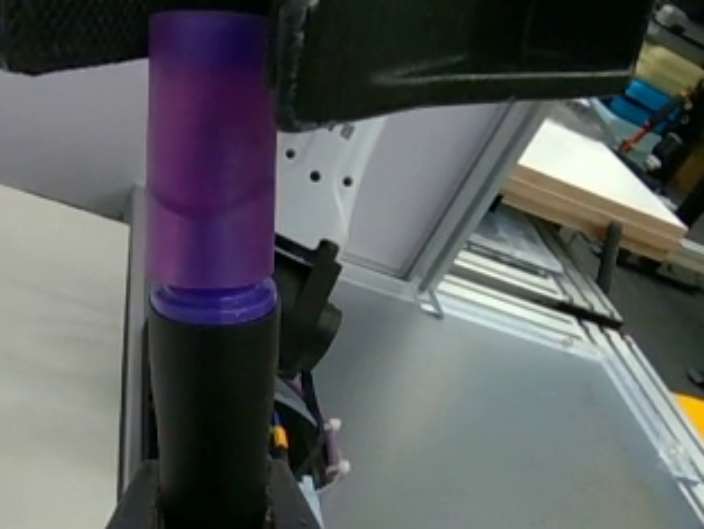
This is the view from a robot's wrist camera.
will need to grip the stubby purple pen cap, how wide is it
I need it in centimeters.
1.4cm
For this image, determine the depth of the stubby purple pen cap. I need it in centimeters.
9.9cm
For this image, determine the depth of the thick pen. I need it in centimeters.
10.9cm
How much does the stubby purple pen cap measure along its longest side? I need it in centimeters.
3.0cm
